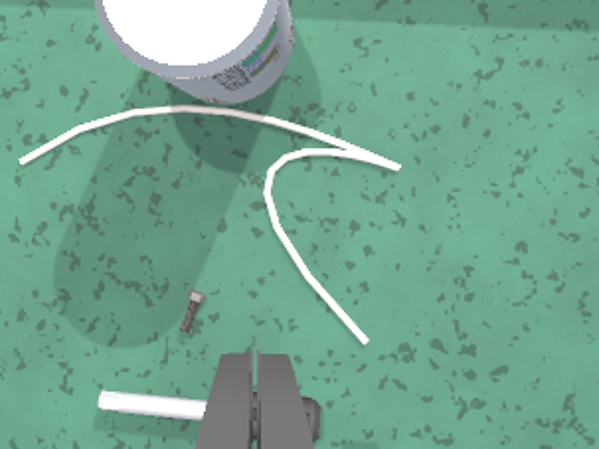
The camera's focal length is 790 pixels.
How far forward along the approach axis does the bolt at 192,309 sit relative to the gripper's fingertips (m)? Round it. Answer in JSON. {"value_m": 0.19}
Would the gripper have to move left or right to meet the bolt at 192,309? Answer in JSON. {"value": "left"}
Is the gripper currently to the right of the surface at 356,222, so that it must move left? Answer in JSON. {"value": false}
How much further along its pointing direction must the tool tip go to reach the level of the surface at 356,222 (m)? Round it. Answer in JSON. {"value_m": 0.21}
